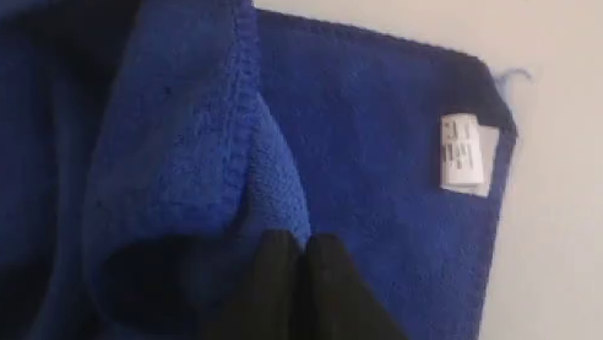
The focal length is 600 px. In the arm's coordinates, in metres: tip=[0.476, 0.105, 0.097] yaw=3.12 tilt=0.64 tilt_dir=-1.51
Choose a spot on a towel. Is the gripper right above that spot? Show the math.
Towel: pixel (39, 258)
Going straight down, the gripper lands at: (307, 287)
Error right in the picture ≈ -0.086 m
Error up in the picture ≈ 0.008 m
Picture right, in the arm's axes = (cos(yaw), sin(yaw)) = (cos(3.12), sin(3.12)) = (-1.000, 0.022)
Picture up, in the arm's axes = (-sin(yaw), cos(yaw)) = (-0.022, -1.000)
Move = error right · picture right + error up · picture up = -0.086 · (-1.000, 0.022) + 0.008 · (-0.022, -1.000) = (0.086, -0.010) m
New position = tip + move = (0.476, 0.105) + (0.086, -0.010) = (0.562, 0.095) m
Length of the move = √(0.086² + (-0.010)²) = 0.087 m
Lined up (within 0.02 m)? 0.087 ≥ 0.02, so no
